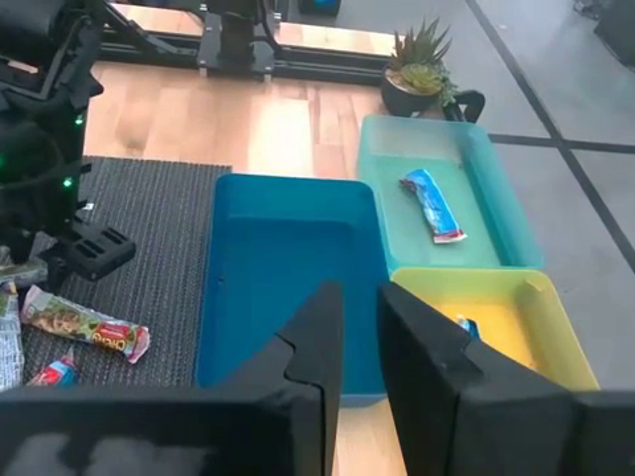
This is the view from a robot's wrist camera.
The point at (611, 185) sits 207 centimetres from the camera.
From the viewpoint of this photo, the point at (192, 19) is 79 centimetres away.
The point at (584, 33) is at a depth of 308 centimetres.
Seen from the camera, the point at (593, 242) lies at a depth of 182 centimetres.
In this image, the depth of the point at (574, 93) is roughly 255 centimetres.
Measured from the camera, the point at (322, 169) is 62 centimetres away.
The point at (281, 115) lies at roughly 68 centimetres from the camera.
The point at (593, 242) and the point at (322, 169) sit about 168 centimetres from each other.
